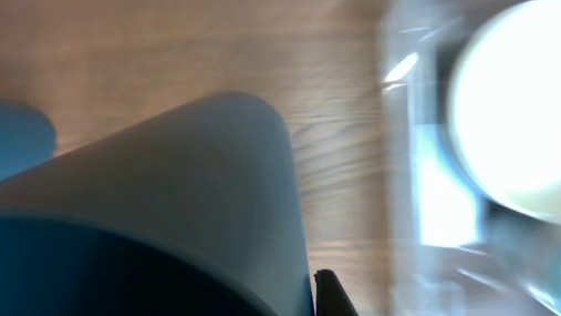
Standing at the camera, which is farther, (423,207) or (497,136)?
(423,207)

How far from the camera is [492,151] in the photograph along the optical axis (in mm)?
268

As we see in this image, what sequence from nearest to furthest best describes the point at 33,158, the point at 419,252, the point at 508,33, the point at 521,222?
the point at 508,33 < the point at 521,222 < the point at 33,158 < the point at 419,252

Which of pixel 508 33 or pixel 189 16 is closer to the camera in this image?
pixel 508 33

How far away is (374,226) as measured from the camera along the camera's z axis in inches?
14.29

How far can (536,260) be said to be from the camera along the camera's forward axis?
250mm

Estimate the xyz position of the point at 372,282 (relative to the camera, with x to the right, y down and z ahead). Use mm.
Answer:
(96, 129, 366)

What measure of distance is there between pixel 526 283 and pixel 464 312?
11.8 cm

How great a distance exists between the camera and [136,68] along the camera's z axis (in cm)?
36.3

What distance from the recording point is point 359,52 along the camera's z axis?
1.160 ft

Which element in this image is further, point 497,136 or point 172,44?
point 172,44

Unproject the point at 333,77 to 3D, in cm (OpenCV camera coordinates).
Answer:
(5.4, -8.1, 35.6)

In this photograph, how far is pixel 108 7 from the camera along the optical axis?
1.181ft

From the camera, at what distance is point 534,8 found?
24.7 centimetres

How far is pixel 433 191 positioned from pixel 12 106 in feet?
1.345

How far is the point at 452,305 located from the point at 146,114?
0.368 metres

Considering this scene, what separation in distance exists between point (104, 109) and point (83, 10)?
9.7 cm

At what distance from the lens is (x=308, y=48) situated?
1.166 feet

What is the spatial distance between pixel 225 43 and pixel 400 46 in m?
0.173

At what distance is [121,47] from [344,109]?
227mm

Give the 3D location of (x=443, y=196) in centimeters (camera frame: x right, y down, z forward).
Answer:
(16.6, 4.0, 35.4)

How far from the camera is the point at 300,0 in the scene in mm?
353

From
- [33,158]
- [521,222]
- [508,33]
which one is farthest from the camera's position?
[33,158]
